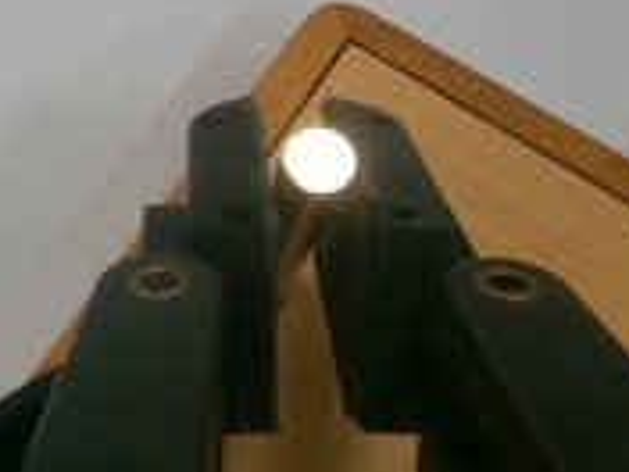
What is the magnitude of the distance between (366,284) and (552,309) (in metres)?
0.019

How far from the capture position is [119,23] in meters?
0.149

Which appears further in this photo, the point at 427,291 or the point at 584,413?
the point at 427,291

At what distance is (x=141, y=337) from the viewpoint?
67mm

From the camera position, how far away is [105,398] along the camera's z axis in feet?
0.196

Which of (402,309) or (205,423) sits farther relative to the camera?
(402,309)

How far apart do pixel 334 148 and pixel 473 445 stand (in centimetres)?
4.0

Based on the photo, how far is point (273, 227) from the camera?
86mm

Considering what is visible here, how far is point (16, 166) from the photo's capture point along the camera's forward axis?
0.131m

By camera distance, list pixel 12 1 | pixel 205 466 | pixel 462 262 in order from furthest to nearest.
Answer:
pixel 12 1 > pixel 462 262 > pixel 205 466

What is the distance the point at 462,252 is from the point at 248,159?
0.028 m

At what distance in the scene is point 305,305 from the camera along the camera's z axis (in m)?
0.127

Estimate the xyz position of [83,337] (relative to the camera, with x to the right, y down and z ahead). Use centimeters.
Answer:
(-2.0, 0.9, 6.6)

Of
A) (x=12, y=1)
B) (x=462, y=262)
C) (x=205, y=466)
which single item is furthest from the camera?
(x=12, y=1)

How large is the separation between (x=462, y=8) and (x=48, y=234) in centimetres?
11.2

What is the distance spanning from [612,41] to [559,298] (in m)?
0.147

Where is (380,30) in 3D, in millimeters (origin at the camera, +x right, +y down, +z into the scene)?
(14, -43, 163)

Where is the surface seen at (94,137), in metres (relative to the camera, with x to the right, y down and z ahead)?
(-0.041, -0.018, 0.139)

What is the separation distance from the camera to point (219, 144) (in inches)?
3.80

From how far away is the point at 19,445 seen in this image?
2.60 inches

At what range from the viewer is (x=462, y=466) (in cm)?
7.7

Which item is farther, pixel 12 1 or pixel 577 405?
pixel 12 1

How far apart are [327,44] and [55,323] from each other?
7.8cm
